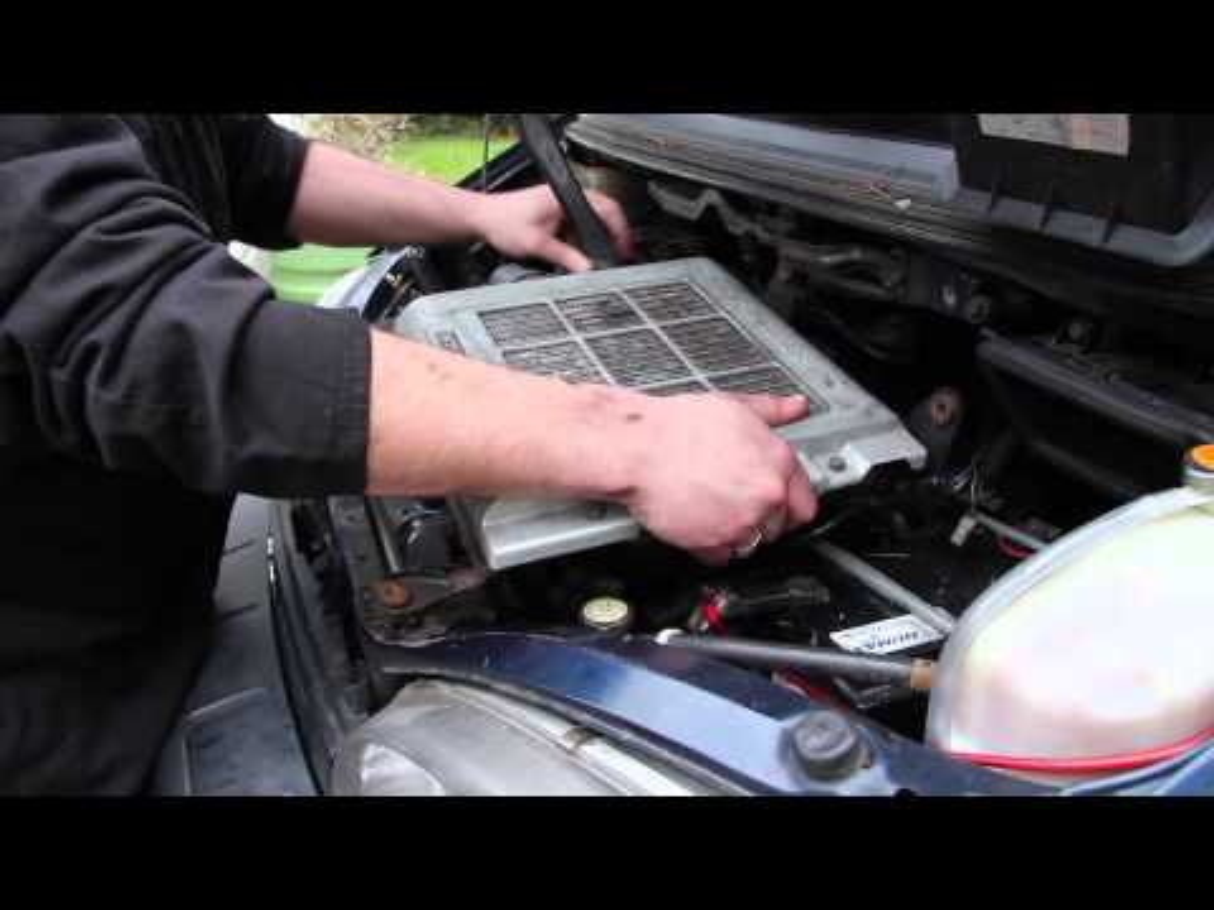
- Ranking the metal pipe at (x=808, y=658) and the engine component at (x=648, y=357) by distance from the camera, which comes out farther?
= engine component
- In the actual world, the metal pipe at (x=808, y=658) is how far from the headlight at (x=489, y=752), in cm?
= 21.1
